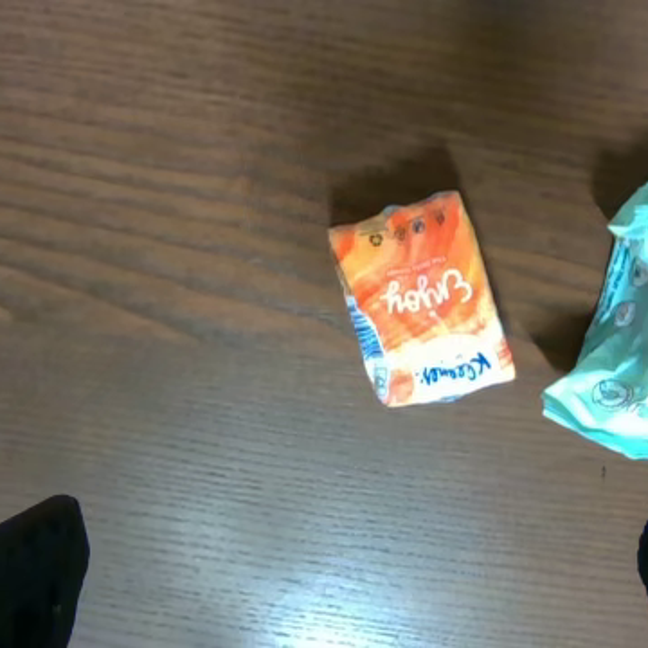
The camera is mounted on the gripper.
Is the small orange packet positioned to the left or right of the gripper in this frame? right
How deep is the small orange packet relative to the fingertips, in the gripper's pointing direction, in centimeters? Digits only. 12.1
